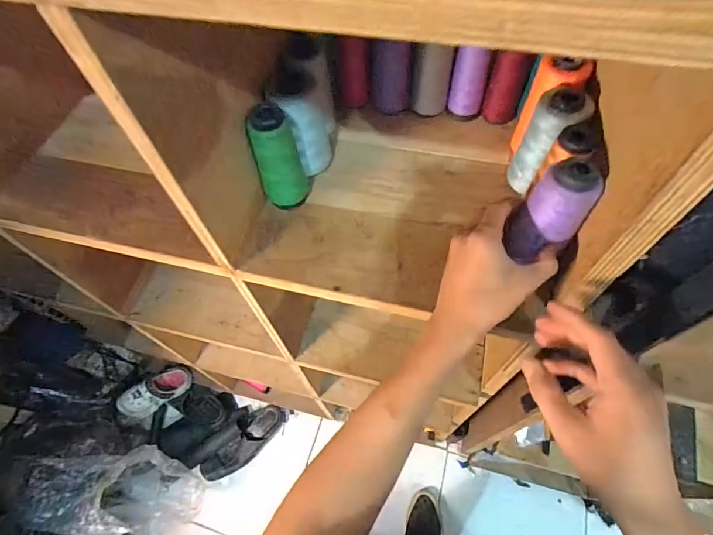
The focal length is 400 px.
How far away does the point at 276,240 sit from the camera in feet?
1.44

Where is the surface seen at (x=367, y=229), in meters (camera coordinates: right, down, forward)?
(0.013, -0.042, 0.443)

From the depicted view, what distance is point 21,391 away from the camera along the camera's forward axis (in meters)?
1.06

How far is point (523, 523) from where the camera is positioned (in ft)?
3.47

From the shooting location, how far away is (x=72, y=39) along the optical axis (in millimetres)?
208

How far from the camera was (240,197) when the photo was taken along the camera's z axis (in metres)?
0.41

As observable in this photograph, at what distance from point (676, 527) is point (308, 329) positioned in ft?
1.85

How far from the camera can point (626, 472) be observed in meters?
0.24

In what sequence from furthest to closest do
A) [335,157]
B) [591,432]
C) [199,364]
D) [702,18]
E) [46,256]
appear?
1. [199,364]
2. [46,256]
3. [335,157]
4. [591,432]
5. [702,18]

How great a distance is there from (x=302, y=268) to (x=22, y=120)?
441 mm

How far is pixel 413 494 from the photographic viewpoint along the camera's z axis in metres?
1.19

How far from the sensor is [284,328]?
0.71m

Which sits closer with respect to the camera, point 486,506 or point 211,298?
point 211,298

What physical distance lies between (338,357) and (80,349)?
0.93m

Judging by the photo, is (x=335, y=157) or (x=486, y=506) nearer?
(x=335, y=157)

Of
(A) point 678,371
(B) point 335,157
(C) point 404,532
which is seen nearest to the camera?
(A) point 678,371

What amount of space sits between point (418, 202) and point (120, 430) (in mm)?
1188

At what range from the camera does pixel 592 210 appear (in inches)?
12.68

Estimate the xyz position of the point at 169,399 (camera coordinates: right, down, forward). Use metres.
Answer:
(-0.601, 0.424, 1.274)

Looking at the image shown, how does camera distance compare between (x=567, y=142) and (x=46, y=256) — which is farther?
(x=46, y=256)

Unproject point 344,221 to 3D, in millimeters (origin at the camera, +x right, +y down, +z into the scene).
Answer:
(-14, -52, 451)

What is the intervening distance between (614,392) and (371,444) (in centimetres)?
17.0

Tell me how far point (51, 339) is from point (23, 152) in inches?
31.22
